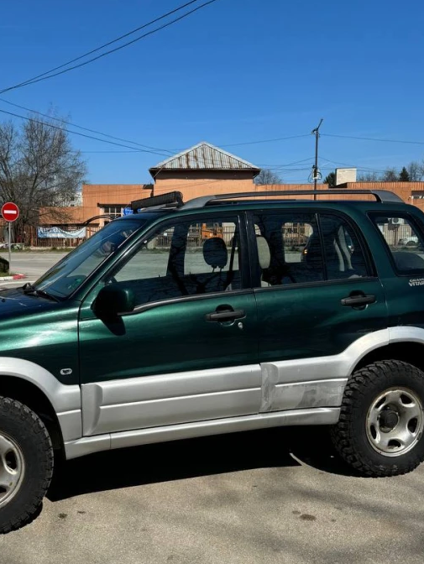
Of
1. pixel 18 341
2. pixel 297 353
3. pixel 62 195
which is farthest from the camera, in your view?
pixel 62 195

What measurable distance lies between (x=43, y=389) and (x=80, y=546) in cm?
88

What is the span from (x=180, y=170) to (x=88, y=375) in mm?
57998

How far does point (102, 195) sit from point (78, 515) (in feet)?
213

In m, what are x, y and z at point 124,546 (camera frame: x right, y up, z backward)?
(-0.48, -1.45, -3.24)

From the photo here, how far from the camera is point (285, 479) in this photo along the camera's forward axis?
4189 mm

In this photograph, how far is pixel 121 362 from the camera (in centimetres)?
342

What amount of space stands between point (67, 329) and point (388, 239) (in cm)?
237

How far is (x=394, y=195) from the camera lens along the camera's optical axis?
4812 millimetres

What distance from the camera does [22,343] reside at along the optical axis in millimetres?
3237

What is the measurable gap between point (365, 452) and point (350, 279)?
3.83ft

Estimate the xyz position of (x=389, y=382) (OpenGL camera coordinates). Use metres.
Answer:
(1.18, -0.67, -4.12)

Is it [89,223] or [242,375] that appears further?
[89,223]

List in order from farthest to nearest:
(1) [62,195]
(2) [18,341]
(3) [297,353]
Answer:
(1) [62,195] > (3) [297,353] > (2) [18,341]

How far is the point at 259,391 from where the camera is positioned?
377 cm

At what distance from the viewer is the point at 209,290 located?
3782mm

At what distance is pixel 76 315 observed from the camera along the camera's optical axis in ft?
11.1

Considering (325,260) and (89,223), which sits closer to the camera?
(325,260)

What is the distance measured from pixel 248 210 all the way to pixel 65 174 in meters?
60.2

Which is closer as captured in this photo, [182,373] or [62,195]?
[182,373]

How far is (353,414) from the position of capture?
404cm

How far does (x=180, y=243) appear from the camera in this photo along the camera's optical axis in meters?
3.87

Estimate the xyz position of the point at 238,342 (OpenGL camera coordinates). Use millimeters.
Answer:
(157, -370, -3713)
